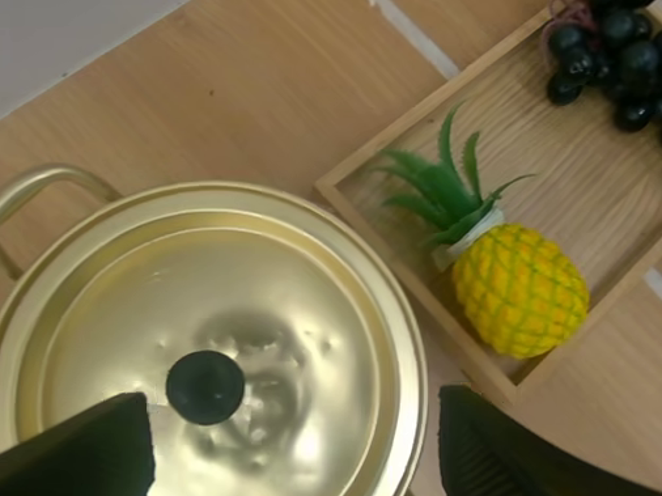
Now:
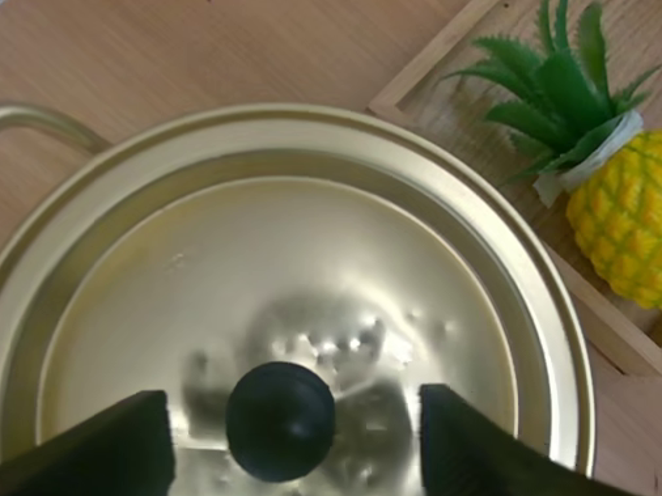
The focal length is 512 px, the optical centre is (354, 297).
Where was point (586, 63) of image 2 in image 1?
[466, 171]
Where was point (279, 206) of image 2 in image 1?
[227, 248]
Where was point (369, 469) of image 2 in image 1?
[263, 432]
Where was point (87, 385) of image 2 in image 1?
[79, 353]
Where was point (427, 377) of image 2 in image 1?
[312, 376]
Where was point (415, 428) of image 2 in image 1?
[298, 409]
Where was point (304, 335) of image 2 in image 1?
[232, 336]
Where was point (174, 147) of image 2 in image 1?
[162, 202]
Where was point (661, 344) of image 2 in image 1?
[517, 383]
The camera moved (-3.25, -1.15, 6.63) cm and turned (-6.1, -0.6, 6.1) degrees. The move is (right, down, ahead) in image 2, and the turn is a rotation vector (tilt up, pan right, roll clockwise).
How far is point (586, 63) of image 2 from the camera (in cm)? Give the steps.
In image 1: (466, 171)
Lens distortion: small
Corrected for the turn = (466, 171) rotated by (6.1, 0.6, -6.1) degrees = (458, 99)
Disparity in x = 458 - 586 = -128 px
Pixels from centre = 458 - 354 = 104 px
Depth = (focal length * move right - pixels from centre * move ahead) / disparity = (512 * (-3.25) - 104 * 6.63) / (-128) = (-1664 - 689.52) / (-128) = -2353.52 / (-128) = 18.4 cm
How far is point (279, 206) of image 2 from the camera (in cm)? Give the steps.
In image 1: (227, 248)
Lens distortion: small
Corrected for the turn = (227, 248) rotated by (6.1, 0.6, -6.1) degrees = (223, 206)
Disparity in x = 223 - 279 = -56 px
Pixels from centre = 223 - 354 = -131 px
Depth = (focal length * move right - pixels from centre * move ahead) / disparity = (512 * (-3.25) - (-131) * 6.63) / (-56) = (-1664 - (-868.53)) / (-56) = -795.47 / (-56) = 14.2 cm
